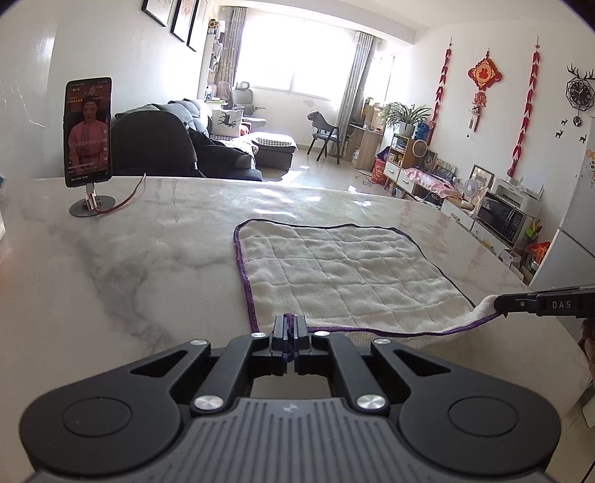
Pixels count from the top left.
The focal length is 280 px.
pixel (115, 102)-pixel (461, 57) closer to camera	pixel (115, 102)
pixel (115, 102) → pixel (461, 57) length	135 inches
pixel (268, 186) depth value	21 inches
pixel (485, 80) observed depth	74 inches
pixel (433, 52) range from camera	101 inches
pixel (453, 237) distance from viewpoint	20 inches
